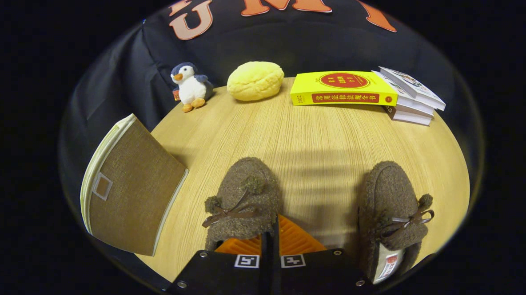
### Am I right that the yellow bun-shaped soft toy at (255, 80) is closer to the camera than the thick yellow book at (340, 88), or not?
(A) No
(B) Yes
(A) No

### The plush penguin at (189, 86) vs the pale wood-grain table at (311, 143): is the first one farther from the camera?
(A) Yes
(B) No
(A) Yes

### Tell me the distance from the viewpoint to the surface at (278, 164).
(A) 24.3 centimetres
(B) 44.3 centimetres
(A) 24.3 centimetres

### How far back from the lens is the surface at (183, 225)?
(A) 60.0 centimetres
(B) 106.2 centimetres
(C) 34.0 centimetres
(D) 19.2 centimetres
(D) 19.2 centimetres

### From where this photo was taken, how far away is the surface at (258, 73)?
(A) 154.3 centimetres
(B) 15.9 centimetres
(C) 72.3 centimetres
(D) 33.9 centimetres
(D) 33.9 centimetres

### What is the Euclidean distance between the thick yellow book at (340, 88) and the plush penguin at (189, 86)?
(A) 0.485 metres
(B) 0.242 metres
(A) 0.485 metres

